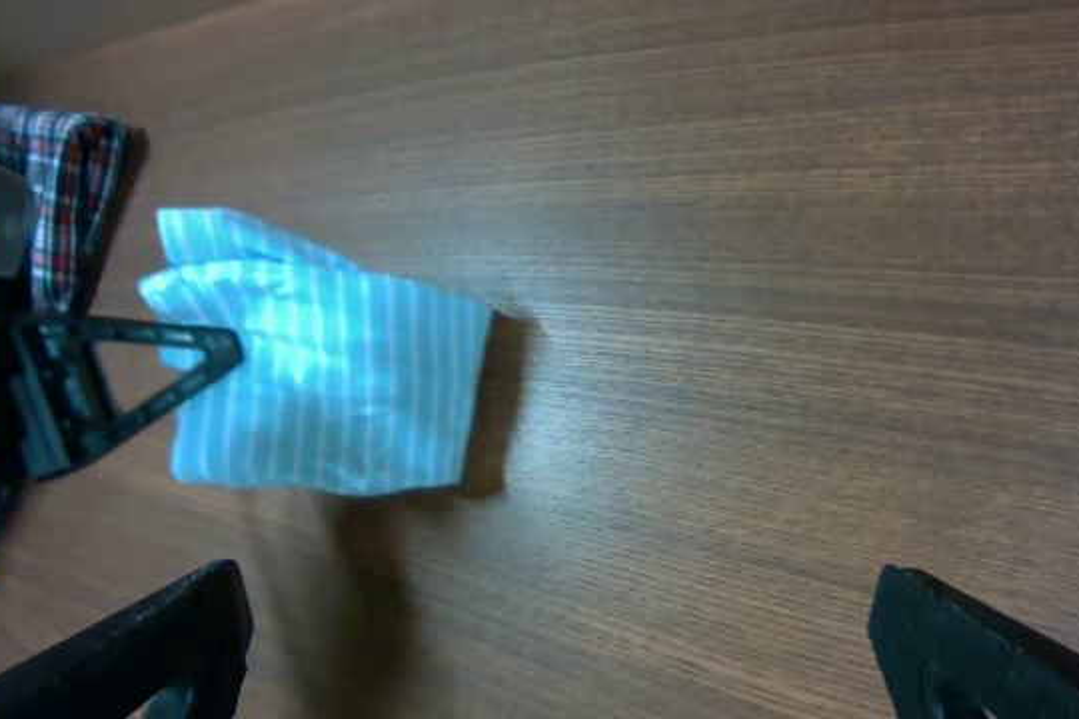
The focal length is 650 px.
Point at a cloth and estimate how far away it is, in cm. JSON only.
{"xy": [338, 416], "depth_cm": 29.0}
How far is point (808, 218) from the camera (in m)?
0.271
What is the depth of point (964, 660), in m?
0.074
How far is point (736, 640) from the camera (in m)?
0.255
